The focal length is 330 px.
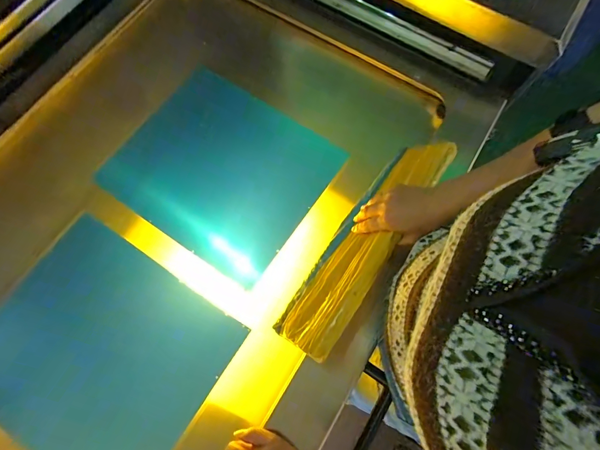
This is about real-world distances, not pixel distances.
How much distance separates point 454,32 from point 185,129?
1.853 feet

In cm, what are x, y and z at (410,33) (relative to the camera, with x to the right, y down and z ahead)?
(23.5, -40.8, 71.0)

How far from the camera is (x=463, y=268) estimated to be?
243mm

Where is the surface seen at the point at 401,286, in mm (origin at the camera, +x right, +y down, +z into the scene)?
(124, 75, 408)

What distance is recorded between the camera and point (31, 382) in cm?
59.1

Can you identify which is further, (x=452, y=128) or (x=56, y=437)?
(x=452, y=128)

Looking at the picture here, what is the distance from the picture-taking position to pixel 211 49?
837 mm

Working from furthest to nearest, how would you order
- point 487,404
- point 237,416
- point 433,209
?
point 237,416 > point 433,209 > point 487,404

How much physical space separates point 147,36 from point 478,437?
951 millimetres

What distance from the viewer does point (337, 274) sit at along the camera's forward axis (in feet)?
1.712

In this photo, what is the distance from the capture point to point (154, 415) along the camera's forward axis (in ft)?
2.148

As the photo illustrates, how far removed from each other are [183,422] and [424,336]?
629 millimetres

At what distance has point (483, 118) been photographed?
77.1 cm

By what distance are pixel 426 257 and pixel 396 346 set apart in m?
0.112

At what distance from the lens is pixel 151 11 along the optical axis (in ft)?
2.534

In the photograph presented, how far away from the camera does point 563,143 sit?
345 mm

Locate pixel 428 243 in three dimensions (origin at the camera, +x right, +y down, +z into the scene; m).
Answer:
(0.176, 0.025, 0.458)

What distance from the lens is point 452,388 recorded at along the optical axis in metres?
0.203

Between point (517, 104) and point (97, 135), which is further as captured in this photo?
point (97, 135)

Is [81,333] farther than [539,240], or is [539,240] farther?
[81,333]

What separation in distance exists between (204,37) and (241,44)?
9.2cm

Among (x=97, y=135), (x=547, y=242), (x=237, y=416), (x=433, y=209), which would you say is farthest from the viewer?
(x=97, y=135)

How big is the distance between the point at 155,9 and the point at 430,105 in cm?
66.9
